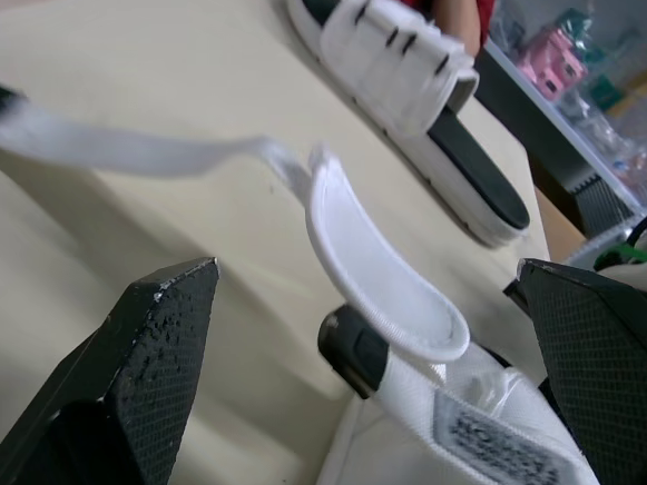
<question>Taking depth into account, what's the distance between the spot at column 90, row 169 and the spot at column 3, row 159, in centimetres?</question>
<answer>2.4</answer>
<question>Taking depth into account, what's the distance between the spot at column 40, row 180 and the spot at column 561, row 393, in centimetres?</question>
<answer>15.0</answer>
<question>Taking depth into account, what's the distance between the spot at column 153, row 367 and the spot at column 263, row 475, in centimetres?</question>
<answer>7.8</answer>
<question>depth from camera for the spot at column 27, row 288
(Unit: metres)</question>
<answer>0.116</answer>
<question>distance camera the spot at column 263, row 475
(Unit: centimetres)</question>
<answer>12.8</answer>
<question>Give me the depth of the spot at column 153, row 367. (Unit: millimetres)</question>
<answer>68</answer>
